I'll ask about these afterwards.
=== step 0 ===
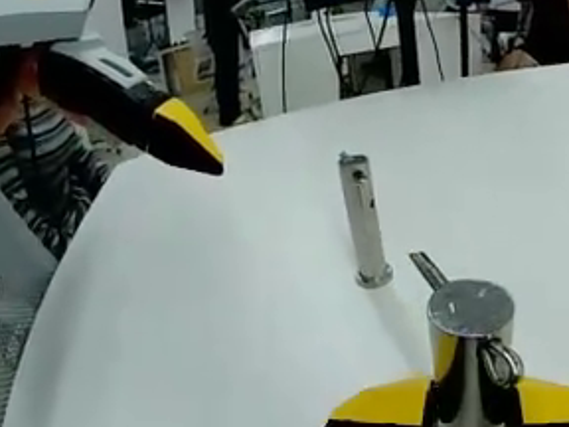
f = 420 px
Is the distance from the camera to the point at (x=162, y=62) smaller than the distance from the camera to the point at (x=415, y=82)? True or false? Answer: false
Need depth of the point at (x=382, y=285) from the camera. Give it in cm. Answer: 19.5cm
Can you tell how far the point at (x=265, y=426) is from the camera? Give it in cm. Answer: 14.3cm
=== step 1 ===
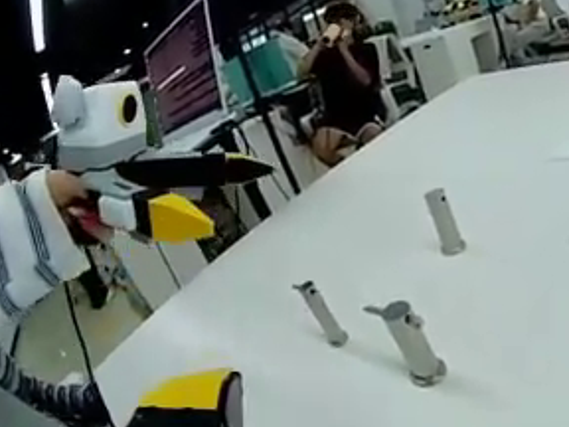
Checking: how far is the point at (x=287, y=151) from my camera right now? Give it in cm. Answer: 237.5cm
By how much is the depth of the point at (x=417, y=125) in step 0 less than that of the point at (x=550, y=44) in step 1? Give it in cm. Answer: 286.6cm
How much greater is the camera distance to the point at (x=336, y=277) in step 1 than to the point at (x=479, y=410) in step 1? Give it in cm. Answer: 23.4cm
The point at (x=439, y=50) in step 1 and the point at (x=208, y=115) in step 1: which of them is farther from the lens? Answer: the point at (x=439, y=50) in step 1
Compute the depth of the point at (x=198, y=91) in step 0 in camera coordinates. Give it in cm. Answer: 489.0cm
